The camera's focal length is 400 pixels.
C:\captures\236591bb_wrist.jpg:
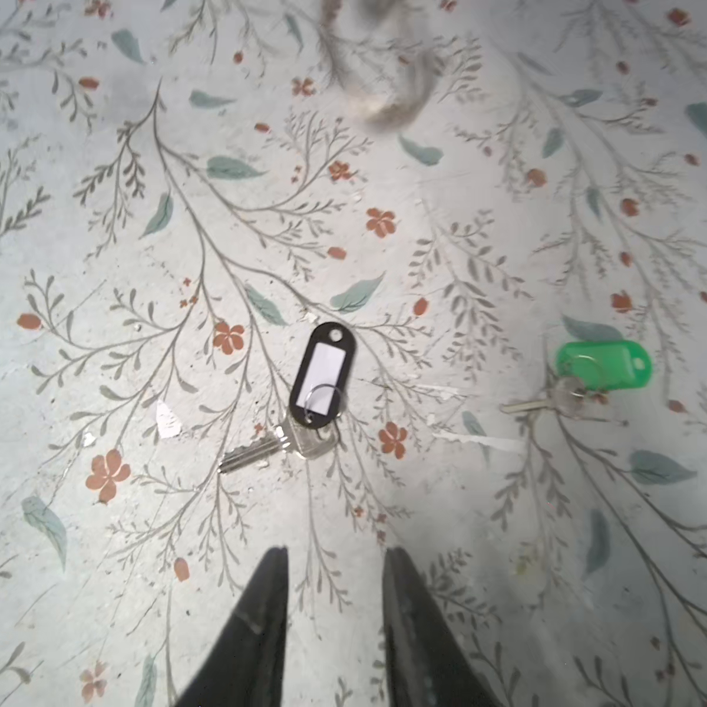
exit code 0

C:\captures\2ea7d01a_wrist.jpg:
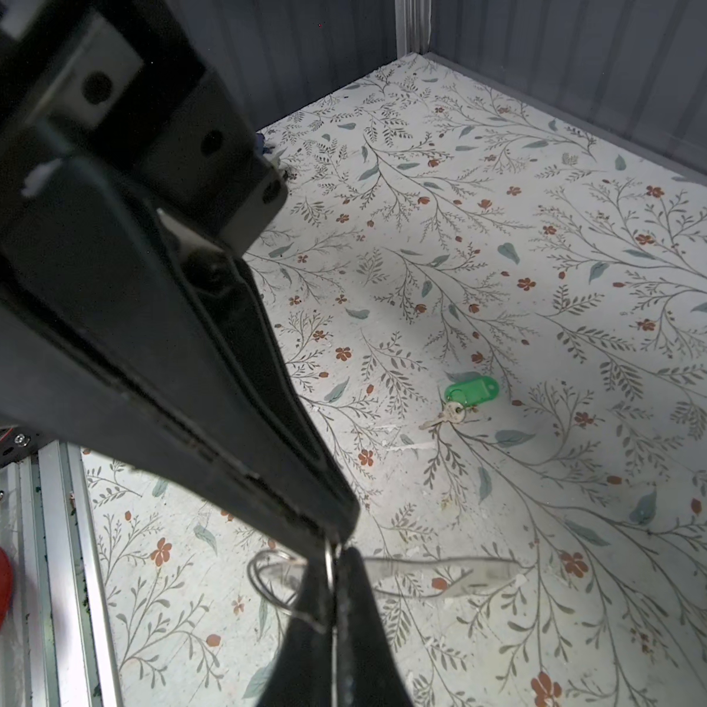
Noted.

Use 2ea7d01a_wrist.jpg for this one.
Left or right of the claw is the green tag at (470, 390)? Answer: right
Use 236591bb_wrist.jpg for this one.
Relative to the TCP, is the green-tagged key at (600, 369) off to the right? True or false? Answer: True.
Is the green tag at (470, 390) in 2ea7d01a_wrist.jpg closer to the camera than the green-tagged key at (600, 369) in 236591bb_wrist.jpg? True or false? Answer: False.
